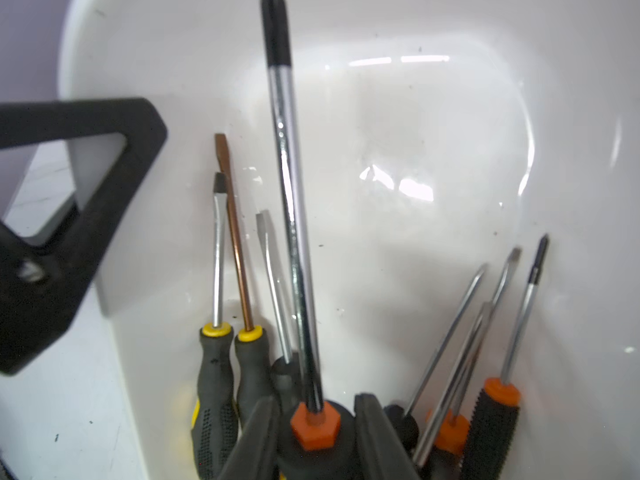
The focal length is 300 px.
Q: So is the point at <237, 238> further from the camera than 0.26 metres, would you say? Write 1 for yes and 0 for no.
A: 0
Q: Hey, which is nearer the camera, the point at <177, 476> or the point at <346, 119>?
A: the point at <346, 119>
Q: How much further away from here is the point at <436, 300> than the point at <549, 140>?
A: 0.026 metres
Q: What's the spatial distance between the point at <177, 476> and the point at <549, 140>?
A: 0.220 metres
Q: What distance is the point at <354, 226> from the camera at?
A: 0.136 metres
